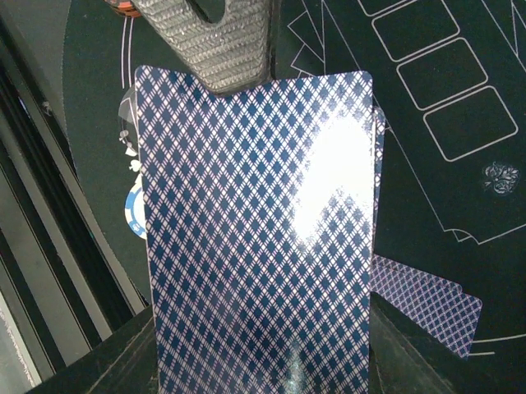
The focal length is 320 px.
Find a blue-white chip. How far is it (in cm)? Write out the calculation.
Pixel: (134, 207)
Edges: (132, 187), (137, 234)
Apparent span = √((137 − 132)² + (234 − 187)²) = 47 px
Real span ≈ 2.9 cm
Distance from the camera = focal length × real span / apparent span = 320 × 2.9 / 47 = 19.7 cm
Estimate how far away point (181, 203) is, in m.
0.08
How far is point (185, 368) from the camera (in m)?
0.08
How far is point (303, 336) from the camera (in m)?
0.08
